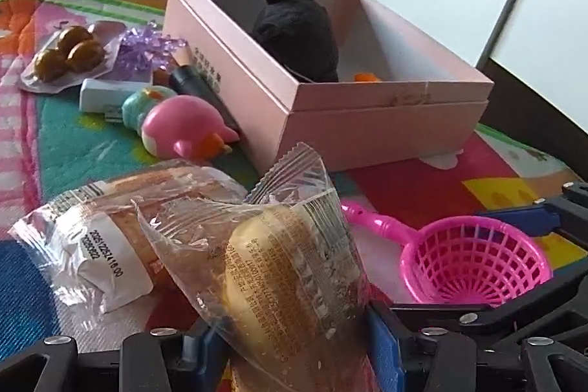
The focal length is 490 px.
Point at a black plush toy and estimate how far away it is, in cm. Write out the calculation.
Pixel: (292, 30)
Edges: (257, 18), (337, 52)
Size in pixels = sqrt((337 - 257)^2 + (52 - 18)^2) = 87 px
Real size ≈ 6.7 cm
Distance = focal length * real size / size in pixels = 490 * 6.7 / 87 = 37.7 cm
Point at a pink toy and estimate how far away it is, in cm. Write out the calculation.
Pixel: (181, 127)
Edges: (142, 125), (230, 128)
Size in pixels = sqrt((230 - 142)^2 + (128 - 125)^2) = 88 px
Real size ≈ 5.1 cm
Distance = focal length * real size / size in pixels = 490 * 5.1 / 88 = 28.4 cm
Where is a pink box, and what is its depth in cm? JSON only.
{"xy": [429, 103], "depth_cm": 33.0}
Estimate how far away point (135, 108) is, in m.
0.277
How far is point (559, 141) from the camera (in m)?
0.481
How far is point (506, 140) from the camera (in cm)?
47.5
